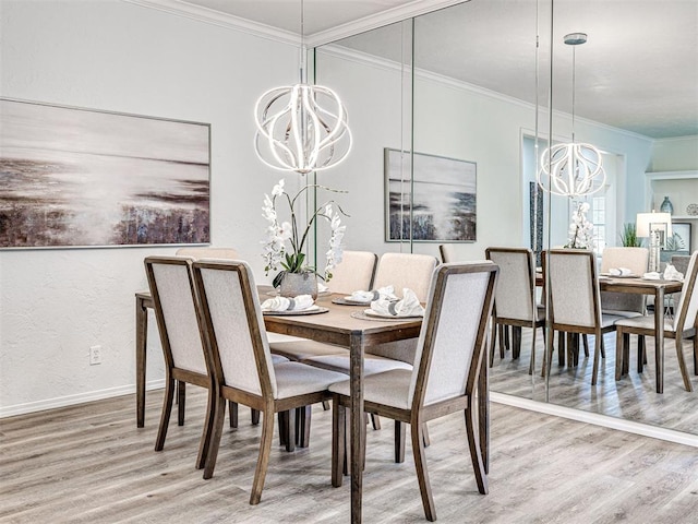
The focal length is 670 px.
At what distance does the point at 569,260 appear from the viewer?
3.80 m

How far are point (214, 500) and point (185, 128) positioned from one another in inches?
107

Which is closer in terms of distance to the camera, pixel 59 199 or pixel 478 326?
pixel 478 326

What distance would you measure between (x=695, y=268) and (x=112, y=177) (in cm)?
333

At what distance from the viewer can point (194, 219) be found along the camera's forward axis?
15.1 feet

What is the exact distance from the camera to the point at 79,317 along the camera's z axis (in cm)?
409

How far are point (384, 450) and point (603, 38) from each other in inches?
96.0

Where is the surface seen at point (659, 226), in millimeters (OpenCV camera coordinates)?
(1573, -180, 3395)

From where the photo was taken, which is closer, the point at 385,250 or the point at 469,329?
the point at 469,329

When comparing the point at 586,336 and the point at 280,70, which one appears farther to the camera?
the point at 280,70

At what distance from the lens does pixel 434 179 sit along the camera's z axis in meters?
4.57

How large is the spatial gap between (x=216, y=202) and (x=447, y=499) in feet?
9.34

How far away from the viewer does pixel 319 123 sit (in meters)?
3.30

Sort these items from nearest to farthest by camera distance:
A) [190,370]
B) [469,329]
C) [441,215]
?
[469,329] → [190,370] → [441,215]

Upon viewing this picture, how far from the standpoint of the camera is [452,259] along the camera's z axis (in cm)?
444

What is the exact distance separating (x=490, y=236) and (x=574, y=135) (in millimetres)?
801

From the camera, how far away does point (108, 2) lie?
415 cm

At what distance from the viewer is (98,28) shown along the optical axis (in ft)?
13.5

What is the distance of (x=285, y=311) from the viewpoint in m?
2.88

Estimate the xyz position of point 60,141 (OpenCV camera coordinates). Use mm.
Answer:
(-1693, -707, 3930)

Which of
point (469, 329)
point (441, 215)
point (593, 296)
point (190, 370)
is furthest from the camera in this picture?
point (441, 215)

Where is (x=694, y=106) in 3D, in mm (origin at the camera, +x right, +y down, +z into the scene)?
(1670, -752, 3240)

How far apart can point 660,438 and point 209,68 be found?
12.0ft
